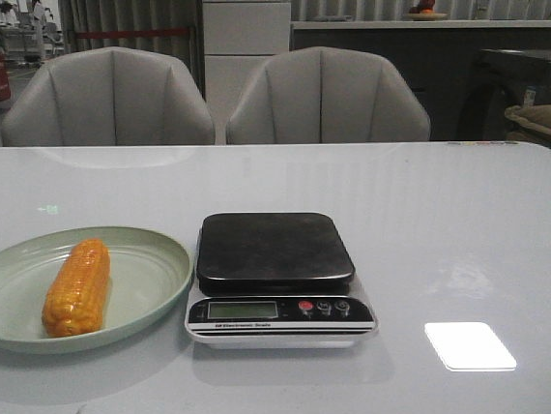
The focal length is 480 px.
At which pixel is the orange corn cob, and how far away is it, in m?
(76, 298), 0.351 m
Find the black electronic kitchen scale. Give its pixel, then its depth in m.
(273, 280), 0.394 m
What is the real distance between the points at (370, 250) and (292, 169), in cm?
32.2
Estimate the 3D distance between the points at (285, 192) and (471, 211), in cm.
25.3
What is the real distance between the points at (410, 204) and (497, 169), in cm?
25.3
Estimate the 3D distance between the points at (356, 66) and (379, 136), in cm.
20.1
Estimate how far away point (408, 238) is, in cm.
56.0
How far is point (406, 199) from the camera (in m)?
0.674
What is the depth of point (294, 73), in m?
1.218
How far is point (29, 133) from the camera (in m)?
1.106
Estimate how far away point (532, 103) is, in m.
1.730
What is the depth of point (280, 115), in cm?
119.8
